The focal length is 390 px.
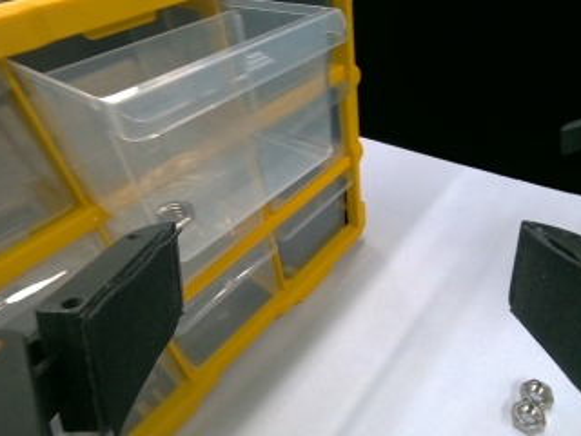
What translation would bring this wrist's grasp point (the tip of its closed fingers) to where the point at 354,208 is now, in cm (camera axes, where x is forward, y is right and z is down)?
(33.3, 5.9, -1.8)

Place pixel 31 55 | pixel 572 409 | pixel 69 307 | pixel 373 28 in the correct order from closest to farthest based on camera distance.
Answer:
pixel 69 307 → pixel 31 55 → pixel 572 409 → pixel 373 28

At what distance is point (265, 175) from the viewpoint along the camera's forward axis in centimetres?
19.8

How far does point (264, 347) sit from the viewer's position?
0.381 meters

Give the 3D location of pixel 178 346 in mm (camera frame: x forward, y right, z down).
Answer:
(316, -89, 102)

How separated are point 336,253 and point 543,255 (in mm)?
359

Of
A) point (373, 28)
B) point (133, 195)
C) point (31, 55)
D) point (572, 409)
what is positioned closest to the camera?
point (133, 195)

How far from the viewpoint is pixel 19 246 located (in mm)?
203

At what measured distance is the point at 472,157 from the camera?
1269mm

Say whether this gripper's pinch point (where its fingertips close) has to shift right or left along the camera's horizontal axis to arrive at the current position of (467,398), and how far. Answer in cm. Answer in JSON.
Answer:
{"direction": "right", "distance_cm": 13.1}

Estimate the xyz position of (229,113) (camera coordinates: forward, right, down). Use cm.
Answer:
(16.7, -2.6, -4.4)

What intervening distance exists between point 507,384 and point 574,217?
249mm

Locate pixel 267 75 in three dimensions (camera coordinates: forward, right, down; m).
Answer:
(0.156, -0.009, -0.057)

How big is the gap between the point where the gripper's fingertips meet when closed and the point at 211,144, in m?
0.082

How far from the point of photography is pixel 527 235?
0.281 feet

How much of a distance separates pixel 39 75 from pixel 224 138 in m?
0.073

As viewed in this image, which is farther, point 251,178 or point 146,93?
point 251,178

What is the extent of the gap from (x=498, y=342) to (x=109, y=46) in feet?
1.234

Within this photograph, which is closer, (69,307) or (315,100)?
(69,307)

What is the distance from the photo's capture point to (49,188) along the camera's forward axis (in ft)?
0.677

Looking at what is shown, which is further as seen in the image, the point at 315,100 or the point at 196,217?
the point at 315,100

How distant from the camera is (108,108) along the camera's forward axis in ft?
0.400

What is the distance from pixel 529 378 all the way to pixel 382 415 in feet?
0.419

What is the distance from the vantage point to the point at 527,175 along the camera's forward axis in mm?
1181

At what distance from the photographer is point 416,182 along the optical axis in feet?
1.798

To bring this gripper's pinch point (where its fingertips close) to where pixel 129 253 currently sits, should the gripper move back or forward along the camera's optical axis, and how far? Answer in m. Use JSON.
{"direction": "back", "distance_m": 0.031}

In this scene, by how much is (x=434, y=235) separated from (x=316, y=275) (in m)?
0.156
